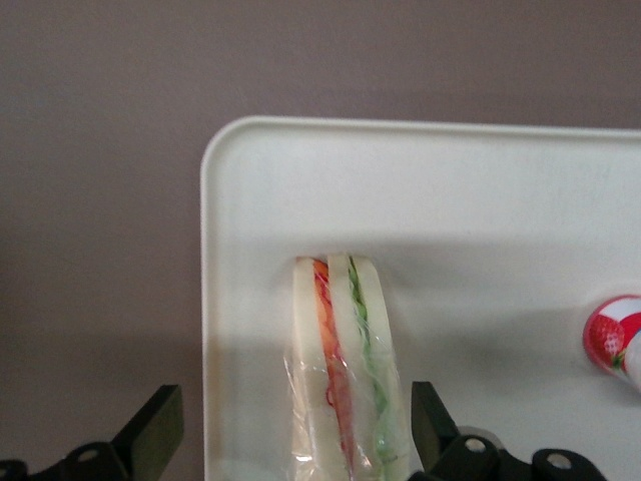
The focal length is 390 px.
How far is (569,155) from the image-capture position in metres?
0.217

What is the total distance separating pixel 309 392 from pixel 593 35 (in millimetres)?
237

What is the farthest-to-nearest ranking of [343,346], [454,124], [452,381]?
[452,381], [454,124], [343,346]

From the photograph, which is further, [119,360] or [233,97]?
[119,360]

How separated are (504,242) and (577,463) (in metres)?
0.152

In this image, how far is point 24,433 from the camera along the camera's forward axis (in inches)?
10.45

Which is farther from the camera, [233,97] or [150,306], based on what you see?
[150,306]

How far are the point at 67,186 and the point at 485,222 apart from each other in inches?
9.97

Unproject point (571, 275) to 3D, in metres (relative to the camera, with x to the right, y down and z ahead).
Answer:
(0.146, 0.017, 0.228)

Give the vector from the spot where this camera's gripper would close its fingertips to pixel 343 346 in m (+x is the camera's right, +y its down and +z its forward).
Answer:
(0.021, -0.008, 0.010)

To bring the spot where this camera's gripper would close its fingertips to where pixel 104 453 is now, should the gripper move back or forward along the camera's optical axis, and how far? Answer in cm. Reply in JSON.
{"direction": "back", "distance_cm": 6.3}

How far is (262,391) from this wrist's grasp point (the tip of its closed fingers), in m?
0.099

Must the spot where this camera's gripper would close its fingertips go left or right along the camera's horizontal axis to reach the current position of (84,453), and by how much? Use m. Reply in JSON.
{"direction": "left", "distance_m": 0.049}

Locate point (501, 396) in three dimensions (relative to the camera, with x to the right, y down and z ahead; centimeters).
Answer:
(11.2, 9.4, 24.3)

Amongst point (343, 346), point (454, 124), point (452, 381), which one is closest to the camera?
point (343, 346)

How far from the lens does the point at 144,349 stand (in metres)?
0.252

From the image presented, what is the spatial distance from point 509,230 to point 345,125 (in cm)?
11.3

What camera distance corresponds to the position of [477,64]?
0.704 feet

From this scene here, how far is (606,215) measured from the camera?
8.72 inches

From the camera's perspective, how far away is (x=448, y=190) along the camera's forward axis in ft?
0.734

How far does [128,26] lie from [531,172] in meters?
0.245

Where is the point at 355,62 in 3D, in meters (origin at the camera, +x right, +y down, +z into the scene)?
(0.018, -0.103, 0.218)

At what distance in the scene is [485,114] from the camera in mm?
218

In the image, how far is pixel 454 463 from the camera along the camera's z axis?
0.318 feet

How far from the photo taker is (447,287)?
23.3 centimetres

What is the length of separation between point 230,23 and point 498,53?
150 mm

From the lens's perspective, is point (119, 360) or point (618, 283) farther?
point (119, 360)
